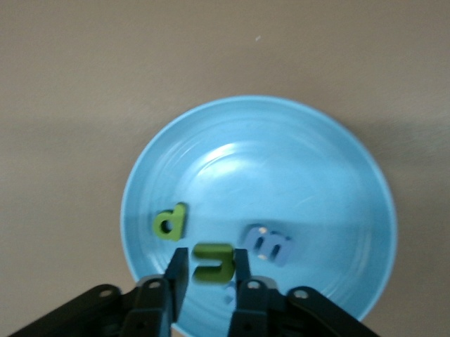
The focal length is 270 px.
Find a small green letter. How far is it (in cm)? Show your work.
Position in the image: (169, 222)
Edge pixels: (155, 218), (183, 223)
Size in pixels = √((183 − 155)² + (223 − 218)²) = 28 px
Real size ≈ 2.4 cm
Depth = focal length × real size ÷ size in pixels = 270 × 2.4 ÷ 28 = 23.1 cm
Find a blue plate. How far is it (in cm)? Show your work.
Position in the image: (263, 163)
Edge pixels: (130, 175), (395, 222)
Size in pixels = √((395 − 130)² + (222 − 175)²) = 269 px
Real size ≈ 19.0 cm
Depth = focal length × real size ÷ size in pixels = 270 × 19.0 ÷ 269 = 19.1 cm
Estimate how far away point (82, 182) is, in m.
0.246
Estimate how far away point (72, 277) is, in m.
0.261
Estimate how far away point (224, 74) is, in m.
0.213
